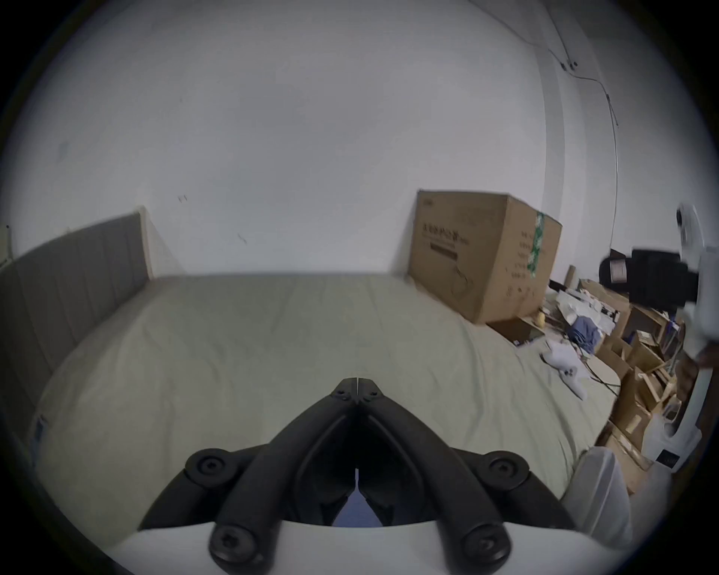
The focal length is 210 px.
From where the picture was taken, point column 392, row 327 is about 66.8 cm away.
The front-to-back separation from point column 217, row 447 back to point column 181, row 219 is 55.0 cm.
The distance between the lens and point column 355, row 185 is 99.5 cm.
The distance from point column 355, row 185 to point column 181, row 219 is 91.3 cm.
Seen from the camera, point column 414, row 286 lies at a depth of 105.9 cm.
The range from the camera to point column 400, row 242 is 119.5 cm.
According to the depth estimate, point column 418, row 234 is 114.1 cm from the camera.
